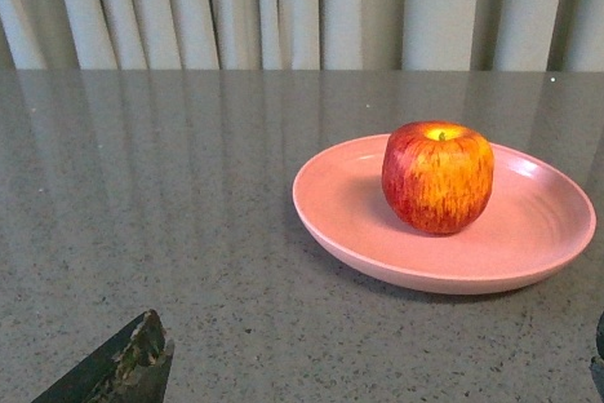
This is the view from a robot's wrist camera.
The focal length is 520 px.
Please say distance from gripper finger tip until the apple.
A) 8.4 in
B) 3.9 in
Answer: A)
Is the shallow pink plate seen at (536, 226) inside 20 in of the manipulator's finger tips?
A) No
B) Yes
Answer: B)
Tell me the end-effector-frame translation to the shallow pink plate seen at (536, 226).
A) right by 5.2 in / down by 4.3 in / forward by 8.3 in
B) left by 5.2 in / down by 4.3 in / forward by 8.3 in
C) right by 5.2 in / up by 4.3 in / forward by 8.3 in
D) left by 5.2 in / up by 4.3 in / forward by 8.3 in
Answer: A)
